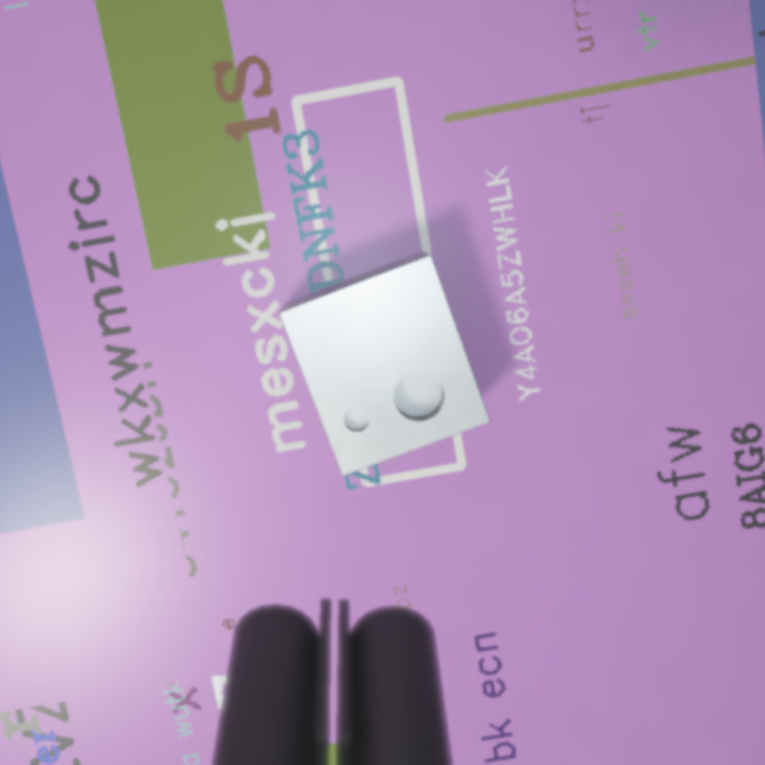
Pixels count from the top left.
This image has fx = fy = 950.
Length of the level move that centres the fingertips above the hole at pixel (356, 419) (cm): 2.0
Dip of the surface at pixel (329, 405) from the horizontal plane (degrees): 0
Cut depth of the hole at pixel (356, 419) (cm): 0.5
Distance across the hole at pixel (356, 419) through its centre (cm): 1.0
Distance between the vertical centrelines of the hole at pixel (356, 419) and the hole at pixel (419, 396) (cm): 2.5
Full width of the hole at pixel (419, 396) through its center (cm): 1.9
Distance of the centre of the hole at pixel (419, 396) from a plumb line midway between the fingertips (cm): 3.2
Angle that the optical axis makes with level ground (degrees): 80
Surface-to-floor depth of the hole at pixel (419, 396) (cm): 1.0
